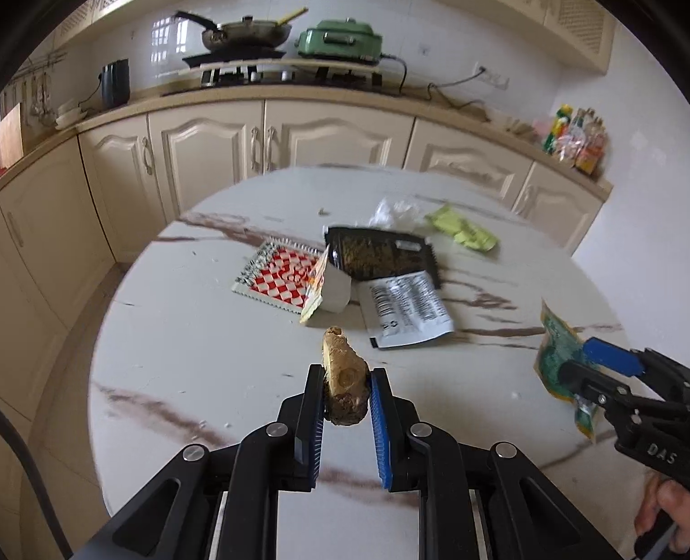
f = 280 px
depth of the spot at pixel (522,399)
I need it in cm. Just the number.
15.4

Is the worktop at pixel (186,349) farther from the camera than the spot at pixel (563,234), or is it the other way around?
spot at pixel (563,234)

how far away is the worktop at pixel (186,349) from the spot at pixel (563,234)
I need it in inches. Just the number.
45.8

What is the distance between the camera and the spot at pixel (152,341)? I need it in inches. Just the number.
5.8

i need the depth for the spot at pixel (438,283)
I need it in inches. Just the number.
8.8

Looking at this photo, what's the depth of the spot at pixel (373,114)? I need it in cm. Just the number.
64.2

